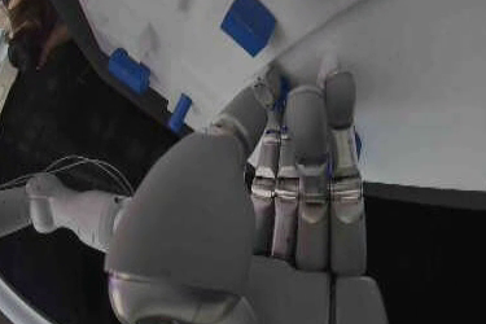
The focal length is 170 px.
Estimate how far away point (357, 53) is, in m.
0.071
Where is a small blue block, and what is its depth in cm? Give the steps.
Location: (246, 21)
Opposite edges: (230, 5), (268, 39)
Size in the image = sqrt((268 - 230)^2 + (39 - 5)^2) = 51 px
True size: about 2.0 cm
Distance = focal length * true size / size in the image = 170 * 2.0 / 51 = 6.7 cm
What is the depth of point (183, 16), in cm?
11.1
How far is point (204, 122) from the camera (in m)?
0.278
